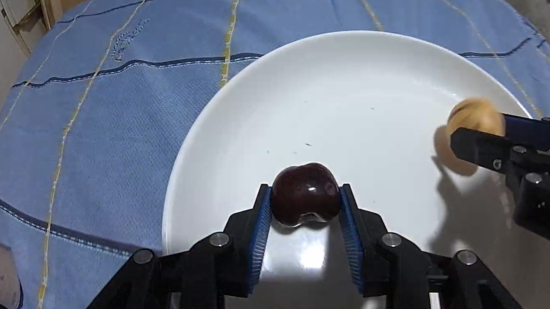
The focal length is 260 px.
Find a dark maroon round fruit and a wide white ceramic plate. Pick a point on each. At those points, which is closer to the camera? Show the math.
Dark maroon round fruit: at (304, 198), depth ~ 10.6 cm
Wide white ceramic plate: at (327, 104), depth ~ 16.5 cm
Depths: 10.6 < 16.5
Closer: dark maroon round fruit
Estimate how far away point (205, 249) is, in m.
0.07
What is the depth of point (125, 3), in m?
0.29
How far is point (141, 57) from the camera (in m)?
0.21
